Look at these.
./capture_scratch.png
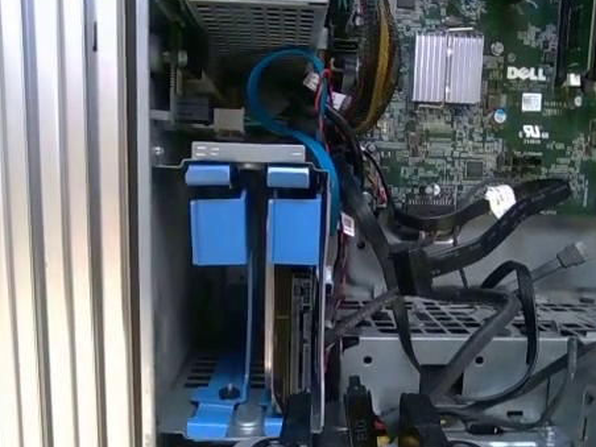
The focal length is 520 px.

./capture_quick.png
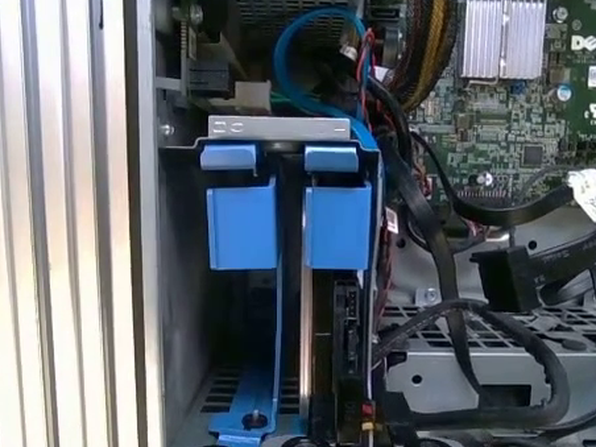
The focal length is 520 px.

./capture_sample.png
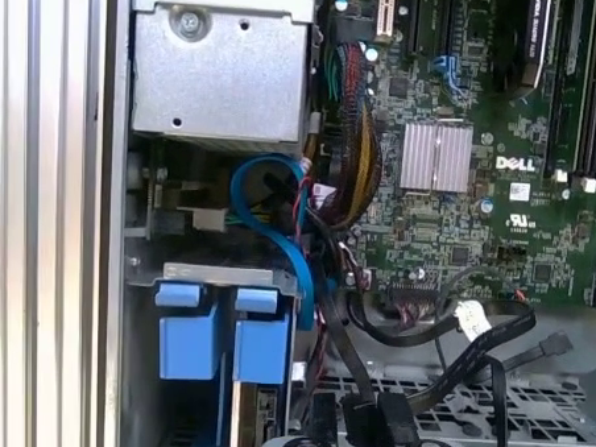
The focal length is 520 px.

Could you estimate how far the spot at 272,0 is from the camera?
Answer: Roughly 19.3 cm.
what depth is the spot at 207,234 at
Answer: The depth is 26.8 cm.
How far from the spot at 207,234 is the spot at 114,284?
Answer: Estimated: 7.4 cm.
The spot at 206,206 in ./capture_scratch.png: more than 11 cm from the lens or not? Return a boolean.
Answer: true
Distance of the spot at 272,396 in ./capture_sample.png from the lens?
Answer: Close to 21.9 cm.
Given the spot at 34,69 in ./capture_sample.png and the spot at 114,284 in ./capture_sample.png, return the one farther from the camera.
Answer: Probably the spot at 34,69 in ./capture_sample.png.
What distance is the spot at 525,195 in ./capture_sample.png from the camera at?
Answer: 34.0 cm or so.
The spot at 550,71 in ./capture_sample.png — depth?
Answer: Maybe 33.1 cm.
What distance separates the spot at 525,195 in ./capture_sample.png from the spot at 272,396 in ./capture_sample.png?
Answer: Somewhere around 22.1 cm.
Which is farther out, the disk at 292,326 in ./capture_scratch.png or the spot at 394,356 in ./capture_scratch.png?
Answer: The spot at 394,356 in ./capture_scratch.png is deeper.
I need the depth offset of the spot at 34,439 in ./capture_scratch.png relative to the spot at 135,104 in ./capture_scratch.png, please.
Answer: Approximately 18.2 cm.
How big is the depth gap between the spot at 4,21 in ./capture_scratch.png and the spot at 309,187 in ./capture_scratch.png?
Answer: The spot at 4,21 in ./capture_scratch.png is 14.0 cm farther back.
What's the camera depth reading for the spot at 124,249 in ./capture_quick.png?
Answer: The depth is 32.8 cm.
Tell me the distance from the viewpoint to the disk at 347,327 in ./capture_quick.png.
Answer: I'd say 17.5 cm.
